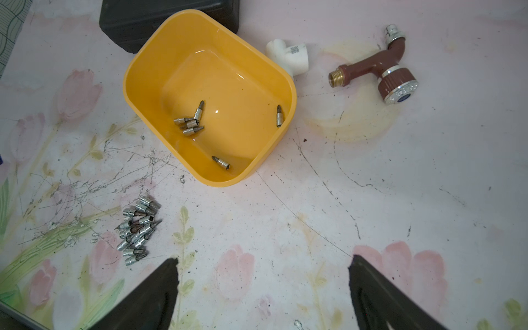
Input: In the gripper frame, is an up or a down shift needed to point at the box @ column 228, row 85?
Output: Up.
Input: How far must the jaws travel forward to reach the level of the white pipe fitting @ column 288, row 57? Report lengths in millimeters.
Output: Roughly 231mm.
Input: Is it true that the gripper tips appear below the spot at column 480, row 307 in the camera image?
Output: No.
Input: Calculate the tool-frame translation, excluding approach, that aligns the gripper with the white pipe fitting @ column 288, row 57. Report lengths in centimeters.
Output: Right by 3.5cm and up by 9.4cm.
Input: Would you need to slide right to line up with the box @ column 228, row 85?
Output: No.
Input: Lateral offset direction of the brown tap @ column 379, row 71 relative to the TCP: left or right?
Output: Right.
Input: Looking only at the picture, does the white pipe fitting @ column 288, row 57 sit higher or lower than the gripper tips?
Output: Higher.
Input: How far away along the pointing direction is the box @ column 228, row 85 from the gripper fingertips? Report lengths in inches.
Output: Roughly 10.5in.
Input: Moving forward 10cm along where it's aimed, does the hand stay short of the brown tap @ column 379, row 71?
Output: Yes.
